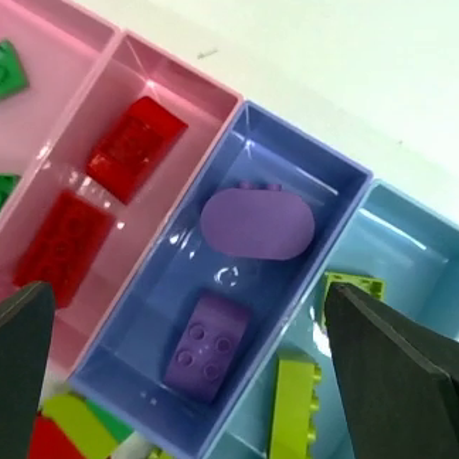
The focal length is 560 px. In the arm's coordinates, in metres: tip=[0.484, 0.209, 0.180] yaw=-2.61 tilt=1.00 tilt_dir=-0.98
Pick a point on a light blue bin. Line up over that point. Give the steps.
Light blue bin: at (438, 271)
Spot straight below the gripper: (219, 292)
Offset right in the image ≈ 0.130 m
Offset up in the image ≈ 0.012 m
Image right, in the arm's axes = (cos(yaw), sin(yaw)) = (cos(-2.61), sin(-2.61)) = (-0.862, -0.507)
Image up, in the arm's axes = (-sin(yaw), cos(yaw)) = (0.507, -0.862)
Move = offset right × image right + offset up × image up = 0.130 × (-0.862, -0.507) + 0.012 × (0.507, -0.862) = (-0.106, -0.076) m
Goal = tip + move = (0.484, 0.209) + (-0.106, -0.076) = (0.378, 0.133) m
Length of the move = √((-0.106)² + (-0.076)²) = 0.130 m
Lined up already (within 0.02 m)? 0.130 ≥ 0.02, so no
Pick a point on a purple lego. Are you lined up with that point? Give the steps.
Purple lego: at (208, 344)
Spot straight below the gripper: (219, 292)
Offset right in the image ≈ -0.006 m
Offset up in the image ≈ -0.029 m
Image right, in the arm's axes = (cos(yaw), sin(yaw)) = (cos(-2.61), sin(-2.61)) = (-0.862, -0.507)
Image up, in the arm's axes = (-sin(yaw), cos(yaw)) = (0.507, -0.862)
Move = offset right × image right + offset up × image up = -0.006 × (-0.862, -0.507) + (-0.029) × (0.507, -0.862) = (-0.010, 0.028) m
Goal = tip + move = (0.484, 0.209) + (-0.010, 0.028) = (0.474, 0.237) m
Length of the move = √((-0.010)² + 0.028²) = 0.030 m
Lined up (within 0.02 m)? 0.030 ≥ 0.02, so no
